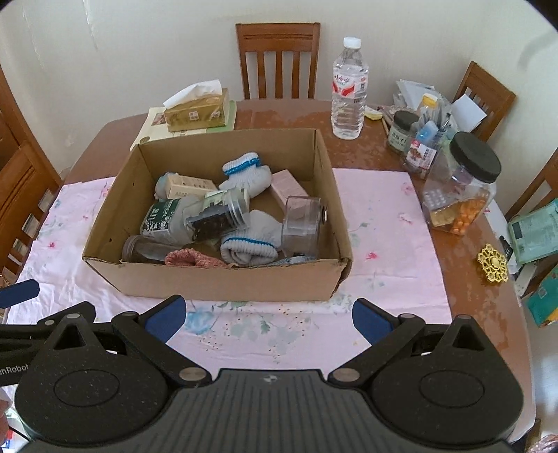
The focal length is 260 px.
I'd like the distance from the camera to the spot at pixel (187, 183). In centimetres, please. That's 36.6 centimetres.
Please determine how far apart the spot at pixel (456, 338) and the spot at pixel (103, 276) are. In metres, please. My estimate is 0.338 metres.
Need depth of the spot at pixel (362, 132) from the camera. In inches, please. Roughly 20.7 inches.
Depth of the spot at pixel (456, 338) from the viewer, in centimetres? Somewhere near 6.7 centimetres.
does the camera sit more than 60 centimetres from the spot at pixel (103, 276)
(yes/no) No
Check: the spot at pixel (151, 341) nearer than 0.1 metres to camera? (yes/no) Yes
